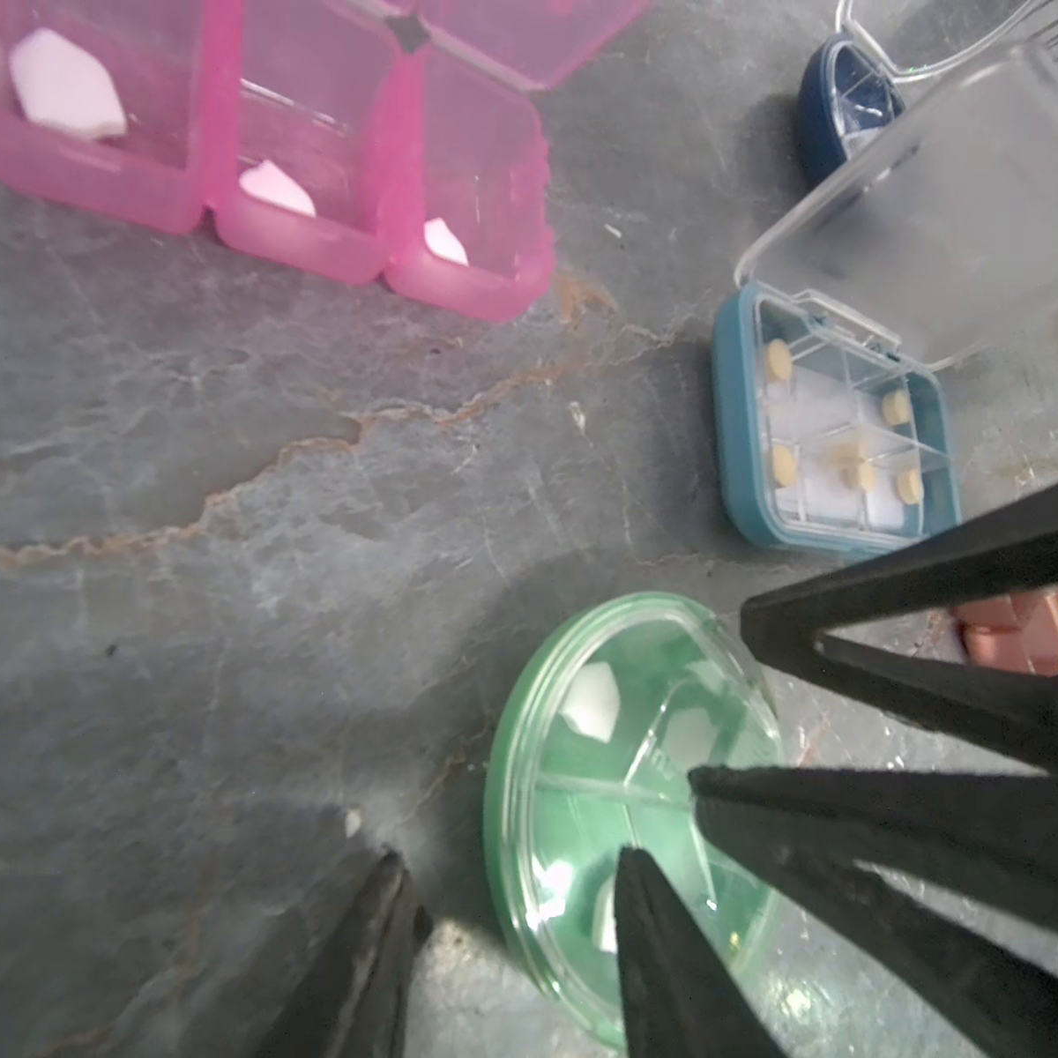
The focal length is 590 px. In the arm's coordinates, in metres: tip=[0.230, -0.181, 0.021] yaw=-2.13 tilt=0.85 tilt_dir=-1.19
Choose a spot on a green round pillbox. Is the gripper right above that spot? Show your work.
Green round pillbox: at (585, 796)
Going straight down, the gripper lands at: (501, 866)
Error right in the picture ≈ 0.025 m
Error up in the picture ≈ 0.006 m
Picture right, in the arm's axes = (cos(yaw), sin(yaw)) = (cos(-2.13), sin(-2.13)) = (-0.531, -0.848)
Picture up, in the arm's axes = (-sin(yaw), cos(yaw)) = (0.848, -0.531)
Move = error right * picture right + error up * picture up = 0.025 * (-0.531, -0.848) + 0.006 * (0.848, -0.531) = (-0.008, -0.024) m
Target = tip + move = (0.230, -0.181) + (-0.008, -0.024) = (0.222, -0.205) m
Length of the move = sqrt((-0.008)^2 + (-0.024)^2) = 0.025 m
Lined up (within 0.02 m)? 0.025 >= 0.02, so no
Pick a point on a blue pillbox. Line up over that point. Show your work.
Blue pillbox: at (836, 431)
Going straight down, the gripper lands at: (501, 866)
Error right in the picture ≈ 0.131 m
Error up in the picture ≈ 0.097 m
Picture right, in the arm's axes = (cos(yaw), sin(yaw)) = (cos(-2.13), sin(-2.13)) = (-0.531, -0.848)
Picture up, in the arm's axes = (-sin(yaw), cos(yaw)) = (0.848, -0.531)
Move = error right * picture right + error up * picture up = 0.131 * (-0.531, -0.848) + 0.097 * (0.848, -0.531) = (0.013, -0.163) m
Target = tip + move = (0.230, -0.181) + (0.013, -0.163) = (0.243, -0.344) m
Length of the move = sqrt(0.013^2 + (-0.163)^2) = 0.164 m
Lined up already (within 0.02 m)? 0.164 >= 0.02, so no
